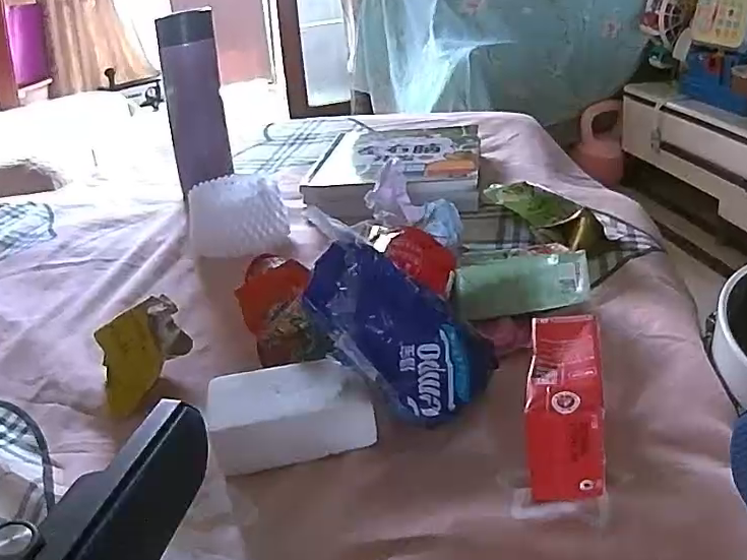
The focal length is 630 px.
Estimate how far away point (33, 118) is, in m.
1.67
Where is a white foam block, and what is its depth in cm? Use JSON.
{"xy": [291, 419], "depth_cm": 27.0}
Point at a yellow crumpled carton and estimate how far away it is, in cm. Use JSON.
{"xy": [135, 352], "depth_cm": 30.6}
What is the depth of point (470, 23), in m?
1.83
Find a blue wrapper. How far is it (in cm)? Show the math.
Pixel: (397, 334)
Edge pixels: (360, 369), (431, 291)
Size in pixels = √((431 - 360)² + (369 - 291)²) = 105 px
True size ≈ 4.9 cm
Depth = focal length · true size / size in pixels = 630 · 4.9 / 105 = 29.4 cm
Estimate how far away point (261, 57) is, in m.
3.58
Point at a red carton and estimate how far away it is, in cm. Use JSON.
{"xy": [563, 406], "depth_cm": 23.8}
